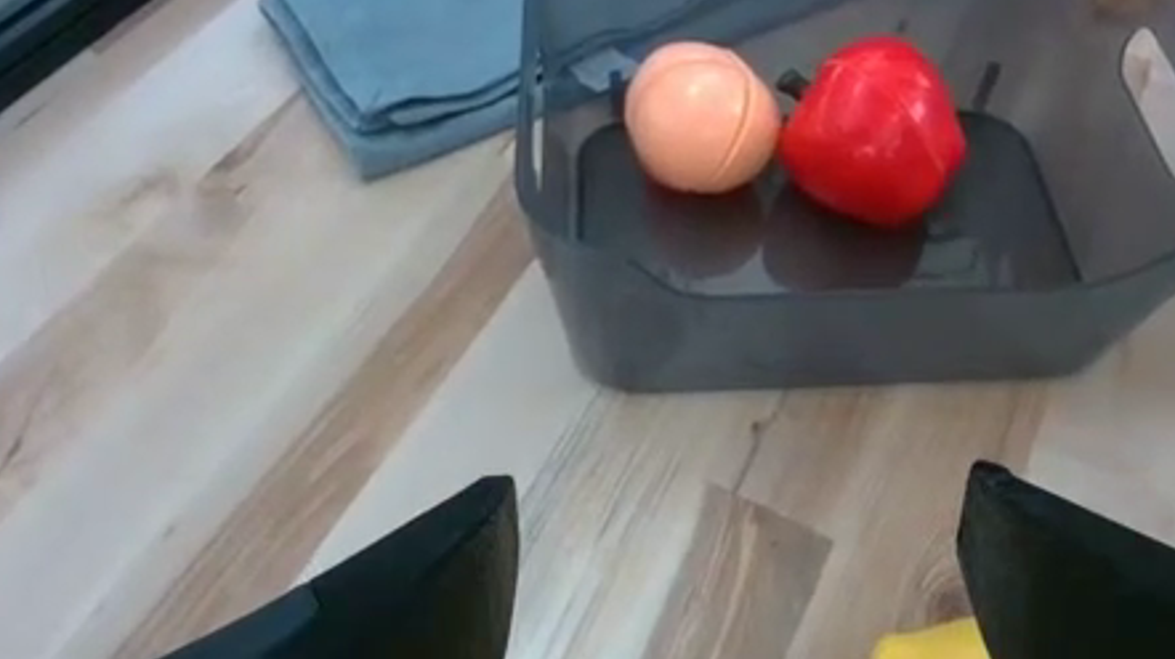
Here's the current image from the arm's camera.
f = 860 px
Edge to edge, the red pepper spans 2.2 inches.
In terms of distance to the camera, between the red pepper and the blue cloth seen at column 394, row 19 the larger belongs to the blue cloth.
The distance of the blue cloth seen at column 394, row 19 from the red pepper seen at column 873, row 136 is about 8.0 inches.
